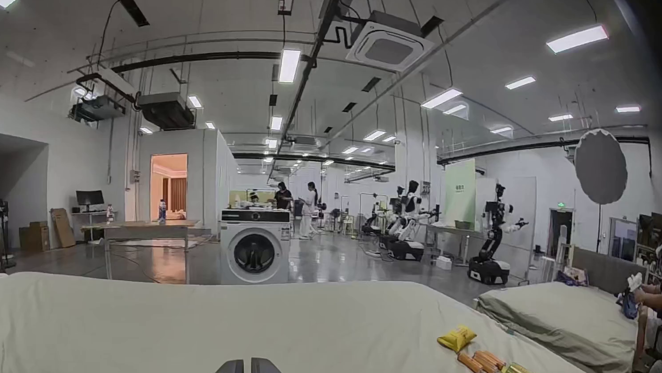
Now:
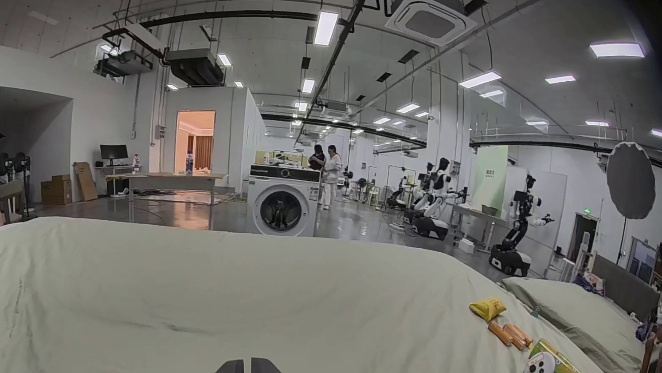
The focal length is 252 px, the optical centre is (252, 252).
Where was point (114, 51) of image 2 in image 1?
[88, 95]
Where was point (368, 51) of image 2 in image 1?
[332, 84]
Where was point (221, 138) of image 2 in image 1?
[195, 179]
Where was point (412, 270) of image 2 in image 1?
[380, 308]
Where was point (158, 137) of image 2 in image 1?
[133, 182]
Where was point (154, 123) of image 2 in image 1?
[129, 167]
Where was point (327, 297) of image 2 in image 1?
[290, 350]
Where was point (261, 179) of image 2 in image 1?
[233, 223]
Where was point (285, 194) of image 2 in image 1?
[258, 236]
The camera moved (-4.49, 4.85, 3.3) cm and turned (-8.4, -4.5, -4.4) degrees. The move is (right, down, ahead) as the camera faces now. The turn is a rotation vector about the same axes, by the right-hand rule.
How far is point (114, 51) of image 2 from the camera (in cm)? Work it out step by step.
Same point in image 1: (88, 95)
Lens distortion: too large to triangulate
Depth by eye ~ 411.6 cm
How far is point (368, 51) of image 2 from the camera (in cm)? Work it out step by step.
Same point in image 1: (332, 84)
Lens distortion: too large to triangulate
Depth by eye ~ 558.3 cm
